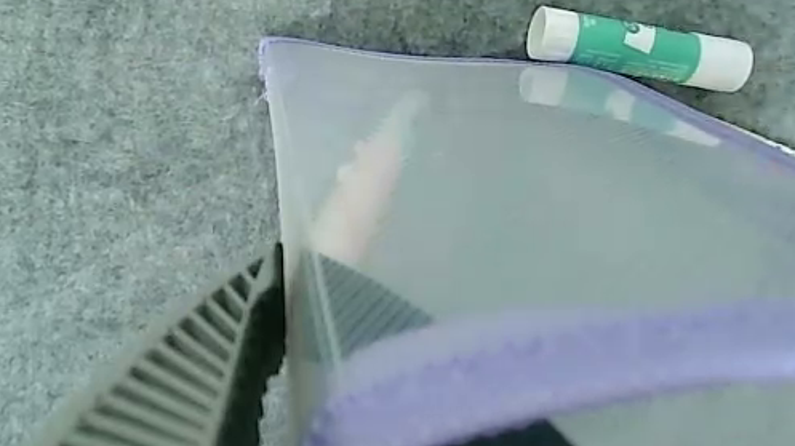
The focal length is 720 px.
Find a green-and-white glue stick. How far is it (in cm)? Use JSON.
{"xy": [626, 47], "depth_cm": 26.7}
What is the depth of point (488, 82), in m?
0.267
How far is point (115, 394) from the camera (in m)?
0.095
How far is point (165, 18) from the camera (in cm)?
26.6
